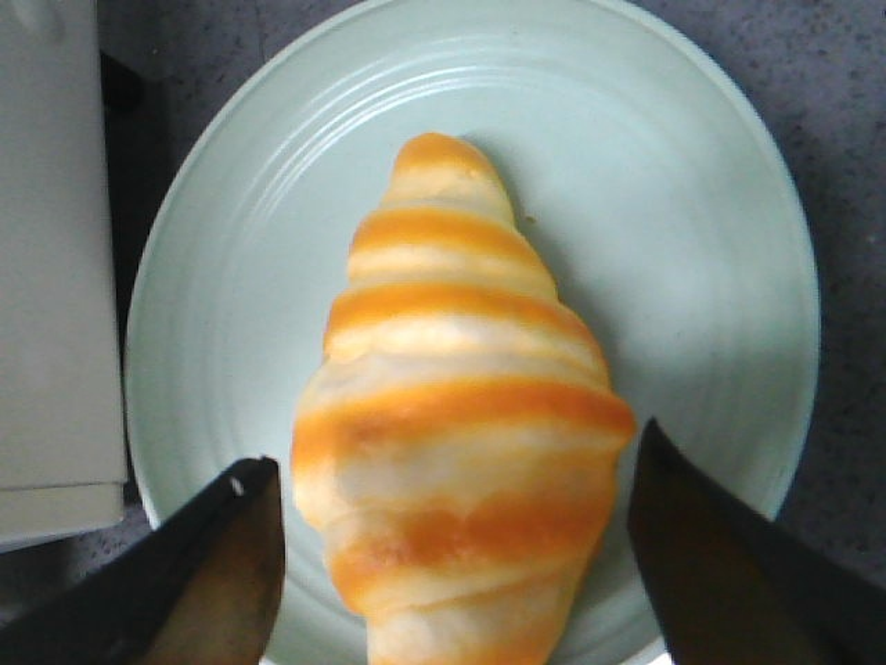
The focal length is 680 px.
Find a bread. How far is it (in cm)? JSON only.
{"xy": [463, 423], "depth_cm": 13.6}
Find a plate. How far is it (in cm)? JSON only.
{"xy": [647, 176], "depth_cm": 18.4}
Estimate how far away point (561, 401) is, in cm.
13.8
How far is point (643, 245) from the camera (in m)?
0.185
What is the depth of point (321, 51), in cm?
21.8
